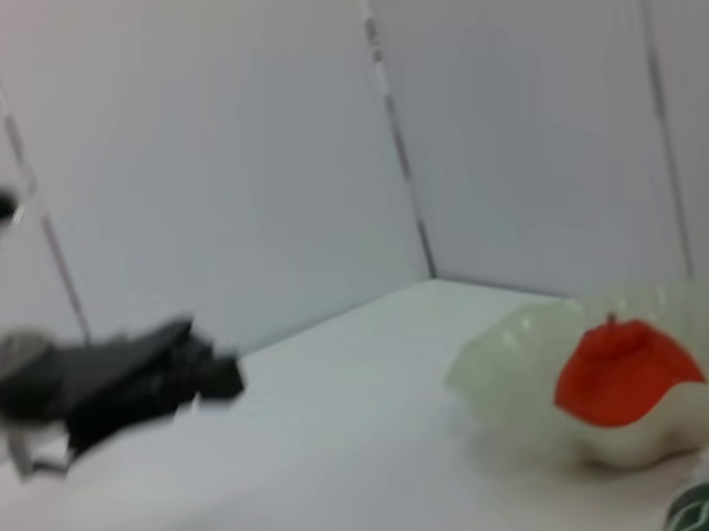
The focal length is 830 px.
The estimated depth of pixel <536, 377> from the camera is 59.3 centimetres.
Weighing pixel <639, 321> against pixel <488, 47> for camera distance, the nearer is pixel <639, 321>.
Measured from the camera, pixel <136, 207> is 86.7 centimetres away.
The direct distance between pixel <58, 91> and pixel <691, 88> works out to 57.6 centimetres.
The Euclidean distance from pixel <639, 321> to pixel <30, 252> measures 58.9 centimetres.
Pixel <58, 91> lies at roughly 82.3 centimetres from the camera.
